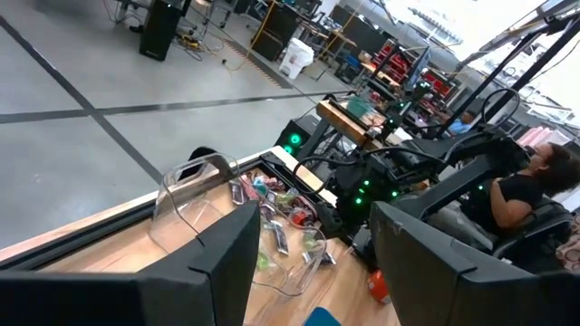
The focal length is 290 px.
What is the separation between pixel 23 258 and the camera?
12.97 inches

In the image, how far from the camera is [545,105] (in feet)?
12.97

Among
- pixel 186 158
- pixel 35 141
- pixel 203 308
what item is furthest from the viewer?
pixel 186 158

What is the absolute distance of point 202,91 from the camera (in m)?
3.11

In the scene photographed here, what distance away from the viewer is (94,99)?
6.743ft

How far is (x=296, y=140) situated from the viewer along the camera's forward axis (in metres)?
2.34

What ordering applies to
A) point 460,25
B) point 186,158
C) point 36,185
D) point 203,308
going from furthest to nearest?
point 460,25
point 186,158
point 36,185
point 203,308

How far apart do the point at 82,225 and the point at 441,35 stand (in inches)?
204.62

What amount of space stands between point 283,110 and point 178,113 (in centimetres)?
174.1

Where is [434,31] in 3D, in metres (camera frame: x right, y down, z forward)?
(2.180, -2.050, 4.441)

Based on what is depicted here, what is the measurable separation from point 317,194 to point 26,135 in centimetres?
164.7

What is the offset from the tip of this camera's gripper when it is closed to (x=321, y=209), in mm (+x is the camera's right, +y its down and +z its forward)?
(45, 64, 439)

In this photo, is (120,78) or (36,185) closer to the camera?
(36,185)

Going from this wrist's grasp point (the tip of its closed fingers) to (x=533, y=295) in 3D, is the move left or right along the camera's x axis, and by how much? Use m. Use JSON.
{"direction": "right", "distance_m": 0.025}

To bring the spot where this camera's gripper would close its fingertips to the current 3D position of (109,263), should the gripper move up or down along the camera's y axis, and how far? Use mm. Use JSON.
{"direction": "down", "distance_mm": 112}

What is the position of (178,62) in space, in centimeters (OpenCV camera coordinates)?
(-130.3, -117.5, 334.4)

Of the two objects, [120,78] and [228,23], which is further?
[228,23]

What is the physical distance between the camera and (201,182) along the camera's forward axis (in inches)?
23.20

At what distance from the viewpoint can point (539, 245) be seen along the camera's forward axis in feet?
5.51

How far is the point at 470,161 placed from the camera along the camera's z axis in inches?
24.45

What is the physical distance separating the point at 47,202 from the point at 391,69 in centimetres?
395.9

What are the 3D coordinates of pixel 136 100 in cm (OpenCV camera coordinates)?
(-124.5, -52.4, 233.5)

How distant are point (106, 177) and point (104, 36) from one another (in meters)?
2.04

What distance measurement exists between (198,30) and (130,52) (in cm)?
189.6

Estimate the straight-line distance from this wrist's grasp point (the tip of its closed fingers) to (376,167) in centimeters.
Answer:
41.5

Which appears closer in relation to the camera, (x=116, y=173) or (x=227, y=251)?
(x=227, y=251)

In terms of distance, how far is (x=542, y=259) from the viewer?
5.580ft
